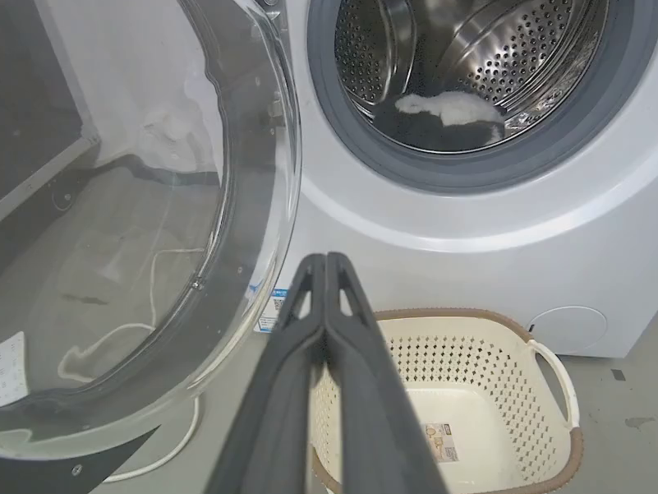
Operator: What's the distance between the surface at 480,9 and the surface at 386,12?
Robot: 16.2cm.
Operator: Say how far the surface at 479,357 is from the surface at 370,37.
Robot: 57.6cm.
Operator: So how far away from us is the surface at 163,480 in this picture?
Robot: 55.6cm.
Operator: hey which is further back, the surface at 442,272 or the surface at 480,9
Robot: The surface at 480,9.
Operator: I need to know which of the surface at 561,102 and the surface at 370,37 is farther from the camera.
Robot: The surface at 370,37.
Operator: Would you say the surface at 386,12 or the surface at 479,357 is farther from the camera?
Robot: The surface at 386,12.
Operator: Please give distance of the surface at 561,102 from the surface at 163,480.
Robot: 71.4cm.
